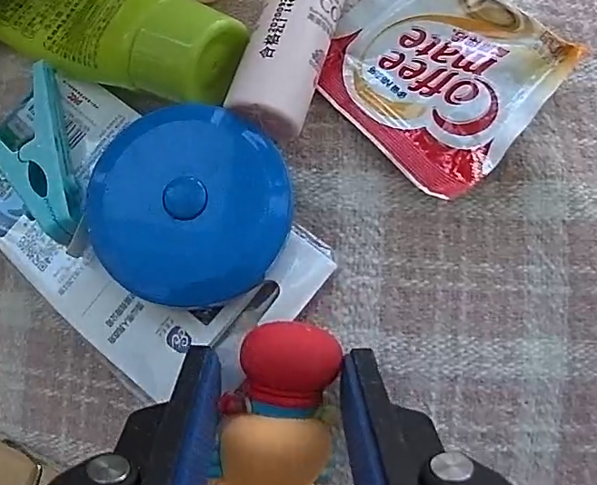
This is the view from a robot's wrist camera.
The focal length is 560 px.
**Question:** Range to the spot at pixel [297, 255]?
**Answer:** around 13.5cm

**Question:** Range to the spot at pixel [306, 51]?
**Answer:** around 12.9cm

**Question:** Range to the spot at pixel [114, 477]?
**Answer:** around 7.4cm

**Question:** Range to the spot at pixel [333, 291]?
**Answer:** around 13.5cm

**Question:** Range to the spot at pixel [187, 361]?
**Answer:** around 10.9cm

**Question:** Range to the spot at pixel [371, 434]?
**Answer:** around 9.0cm

